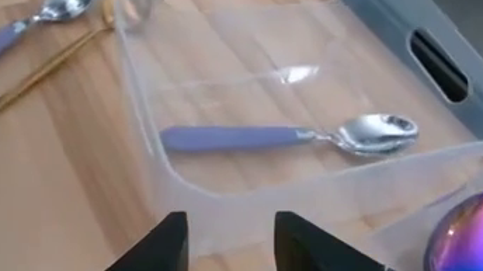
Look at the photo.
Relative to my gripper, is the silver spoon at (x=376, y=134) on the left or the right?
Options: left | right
right
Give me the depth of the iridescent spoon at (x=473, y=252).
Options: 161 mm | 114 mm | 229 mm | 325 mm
229 mm
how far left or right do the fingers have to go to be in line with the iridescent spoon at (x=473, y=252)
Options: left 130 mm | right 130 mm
right 130 mm
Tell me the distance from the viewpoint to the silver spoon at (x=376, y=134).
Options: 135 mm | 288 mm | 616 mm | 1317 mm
288 mm
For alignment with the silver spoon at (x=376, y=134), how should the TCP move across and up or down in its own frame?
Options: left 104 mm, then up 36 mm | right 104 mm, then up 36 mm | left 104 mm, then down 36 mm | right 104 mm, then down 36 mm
right 104 mm, then down 36 mm
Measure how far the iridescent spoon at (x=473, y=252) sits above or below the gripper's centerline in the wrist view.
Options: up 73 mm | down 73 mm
down 73 mm
